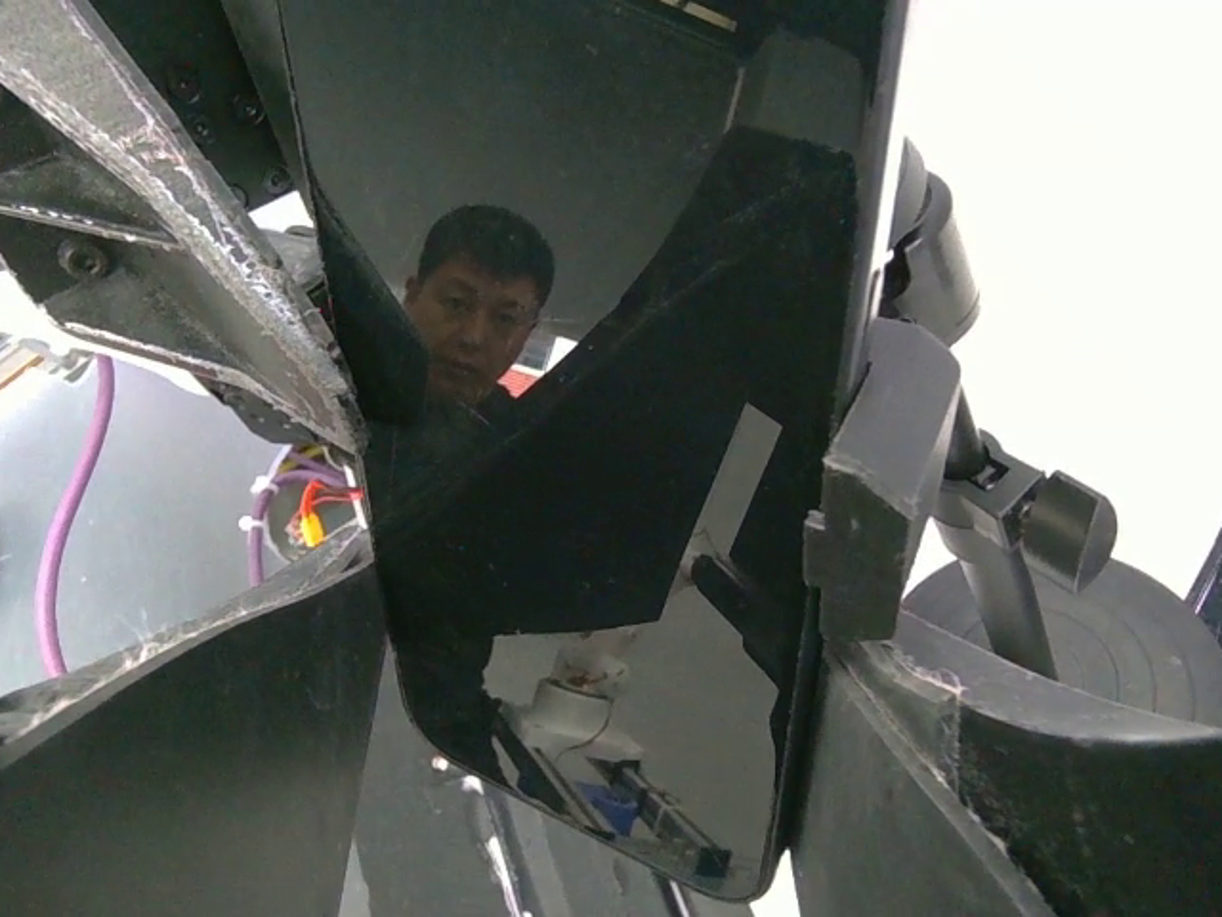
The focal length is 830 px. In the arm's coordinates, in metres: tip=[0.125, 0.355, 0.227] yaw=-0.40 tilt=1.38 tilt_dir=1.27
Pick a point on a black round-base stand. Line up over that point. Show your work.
Black round-base stand: at (1131, 640)
Spot straight below the gripper: (573, 555)
Error right in the image ≈ 0.114 m
Error up in the image ≈ 0.022 m (measured parallel to the ground, though from here the point appears below the landing spot)
Image right, in the arm's axes = (cos(yaw), sin(yaw)) = (cos(-0.40), sin(-0.40)) = (0.921, -0.389)
Image up, in the arm's axes = (-sin(yaw), cos(yaw)) = (0.389, 0.921)
Move = error right × image right + error up × image up = 0.114 × (0.921, -0.389) + 0.022 × (0.389, 0.921) = (0.114, -0.024) m
New position = tip + move = (0.125, 0.355) + (0.114, -0.024) = (0.239, 0.331) m
Distance to move = √(0.114² + (-0.024)²) = 0.116 m
Lined up before moving (within 0.02 m)? 0.116 ≥ 0.02, so no
